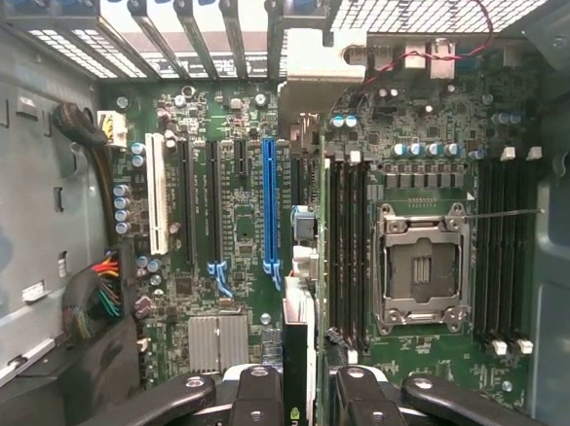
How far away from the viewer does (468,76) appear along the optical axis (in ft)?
0.943

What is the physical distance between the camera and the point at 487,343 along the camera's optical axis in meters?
0.288

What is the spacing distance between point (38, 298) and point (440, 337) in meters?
0.279

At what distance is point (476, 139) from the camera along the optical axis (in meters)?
0.291

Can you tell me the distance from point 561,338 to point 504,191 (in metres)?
0.115

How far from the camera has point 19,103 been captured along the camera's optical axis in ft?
0.624

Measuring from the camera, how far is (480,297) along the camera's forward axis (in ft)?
0.979

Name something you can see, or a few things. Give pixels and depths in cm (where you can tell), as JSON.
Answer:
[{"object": "motherboard", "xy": [234, 180], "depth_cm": 28.5}, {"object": "gpu", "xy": [297, 344]}]

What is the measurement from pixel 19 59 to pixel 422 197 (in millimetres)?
266

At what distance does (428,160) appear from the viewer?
29.1cm

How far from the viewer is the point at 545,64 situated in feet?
0.931

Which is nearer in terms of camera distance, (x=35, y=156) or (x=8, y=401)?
(x=8, y=401)

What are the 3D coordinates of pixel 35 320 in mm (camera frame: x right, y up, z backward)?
(-130, -56, -195)

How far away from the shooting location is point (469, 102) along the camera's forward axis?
0.949 ft

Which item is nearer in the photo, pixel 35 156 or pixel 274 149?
pixel 35 156

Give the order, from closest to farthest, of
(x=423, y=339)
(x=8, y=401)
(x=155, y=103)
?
1. (x=8, y=401)
2. (x=155, y=103)
3. (x=423, y=339)

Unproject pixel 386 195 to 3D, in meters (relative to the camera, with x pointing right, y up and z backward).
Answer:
(0.077, 0.013, -0.291)

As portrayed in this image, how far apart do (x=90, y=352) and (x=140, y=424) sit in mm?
146
